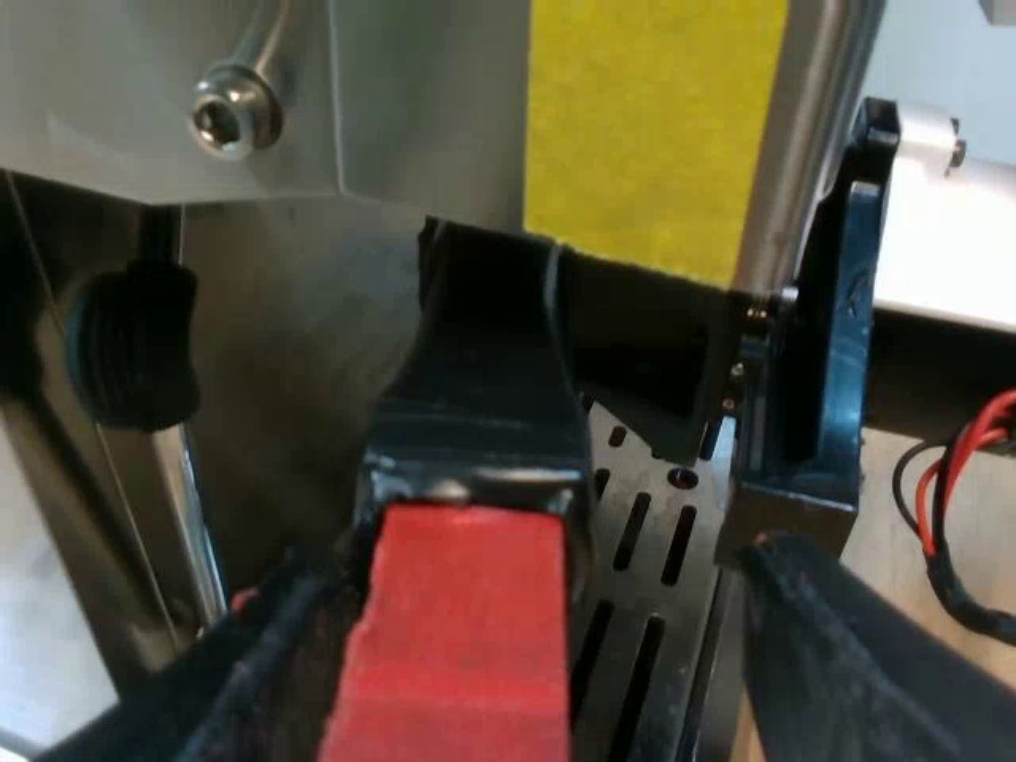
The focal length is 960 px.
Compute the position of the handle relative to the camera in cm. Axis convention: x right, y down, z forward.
(-0.5, 0.3, 11.3)
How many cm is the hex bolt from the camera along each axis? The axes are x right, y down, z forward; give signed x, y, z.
(-3.4, -3.4, 11.5)
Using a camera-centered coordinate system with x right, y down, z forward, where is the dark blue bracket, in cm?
(5.5, -1.0, 17.0)
